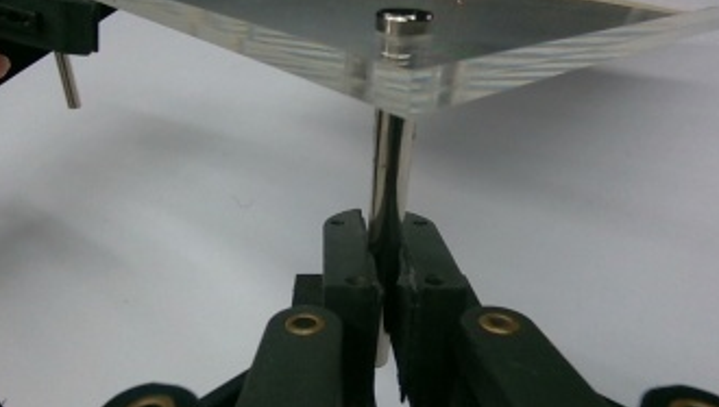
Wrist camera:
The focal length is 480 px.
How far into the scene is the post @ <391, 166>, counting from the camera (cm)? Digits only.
8.0

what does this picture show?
it shows a black gripper holding a shiny metal pin at the corner of a thick, see-through plate, over a plain pale surface.

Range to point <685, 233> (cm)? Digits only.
18.7

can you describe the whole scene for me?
a black two-fingered gripper is closed around a shiny metal pin that passes through the corner of a clear plate. another dark piece with a thin metal rod sticking out of it shows at the top left. the background is a plain, pale grey-white surface with soft shadows.

